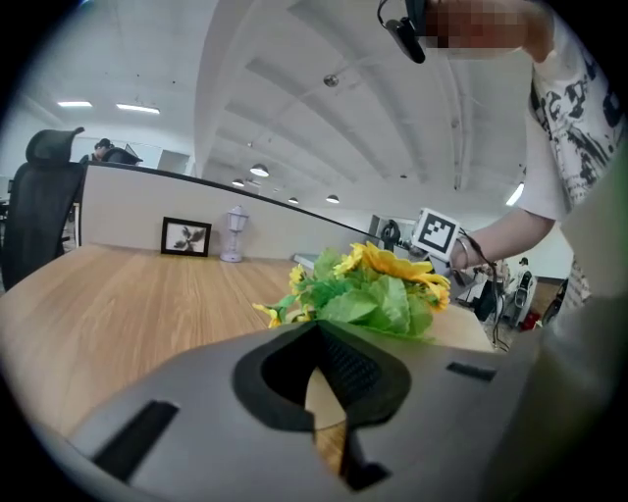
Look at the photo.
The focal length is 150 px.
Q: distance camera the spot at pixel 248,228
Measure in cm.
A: 53.6 centimetres.
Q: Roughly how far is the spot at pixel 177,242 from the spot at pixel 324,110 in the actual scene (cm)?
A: 360.2 centimetres.
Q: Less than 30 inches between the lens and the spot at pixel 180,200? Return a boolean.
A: True
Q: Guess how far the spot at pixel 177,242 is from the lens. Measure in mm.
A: 357 millimetres.
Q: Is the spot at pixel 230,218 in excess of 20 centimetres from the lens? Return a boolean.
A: True
